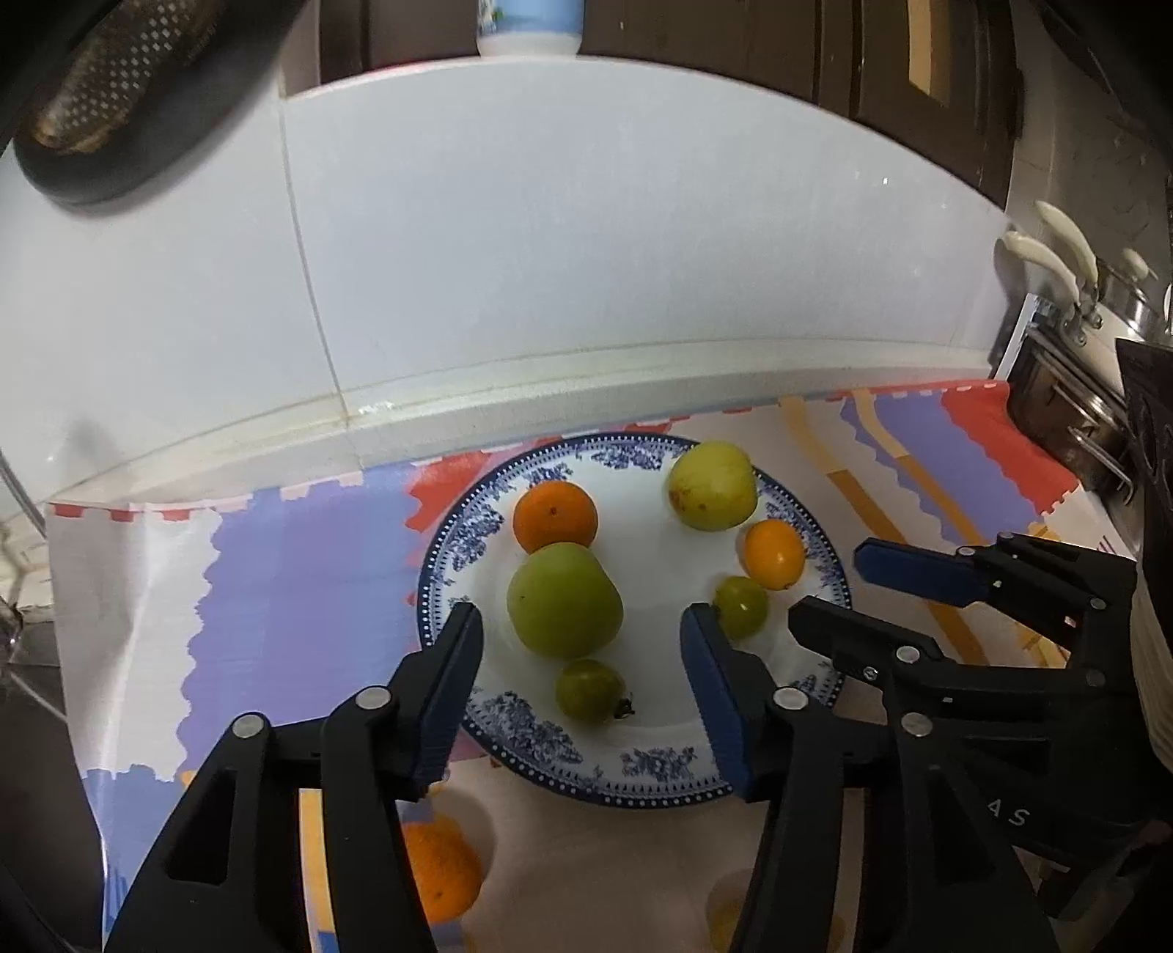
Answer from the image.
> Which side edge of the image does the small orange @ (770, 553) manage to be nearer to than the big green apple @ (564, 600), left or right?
right
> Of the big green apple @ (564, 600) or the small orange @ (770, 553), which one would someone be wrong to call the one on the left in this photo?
the small orange
